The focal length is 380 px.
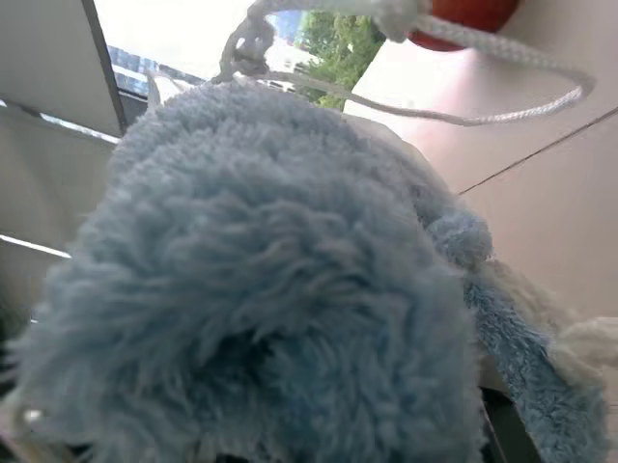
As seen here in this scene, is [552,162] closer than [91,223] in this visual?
No

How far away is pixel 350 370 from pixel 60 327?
3.6cm

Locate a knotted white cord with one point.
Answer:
(414,110)

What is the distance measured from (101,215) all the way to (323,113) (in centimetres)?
4.0

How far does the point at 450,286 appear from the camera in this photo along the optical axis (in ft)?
0.172

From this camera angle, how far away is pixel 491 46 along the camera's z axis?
0.115m

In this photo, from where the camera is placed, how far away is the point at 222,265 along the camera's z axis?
0.047 meters

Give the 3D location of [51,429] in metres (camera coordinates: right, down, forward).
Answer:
(-0.030, 0.023, 0.046)

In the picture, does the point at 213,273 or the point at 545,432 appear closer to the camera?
the point at 213,273

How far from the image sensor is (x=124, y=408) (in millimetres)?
48

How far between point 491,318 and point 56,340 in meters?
0.082

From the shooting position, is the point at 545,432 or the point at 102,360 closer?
the point at 102,360

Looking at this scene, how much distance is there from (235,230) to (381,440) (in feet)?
0.108

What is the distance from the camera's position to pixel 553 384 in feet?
0.258

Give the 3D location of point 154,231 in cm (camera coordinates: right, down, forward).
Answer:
(-1.9, 0.0, 4.8)

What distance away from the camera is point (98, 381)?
0.046 metres

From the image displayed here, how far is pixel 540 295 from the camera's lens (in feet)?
0.294

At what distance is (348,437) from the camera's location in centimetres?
5.0
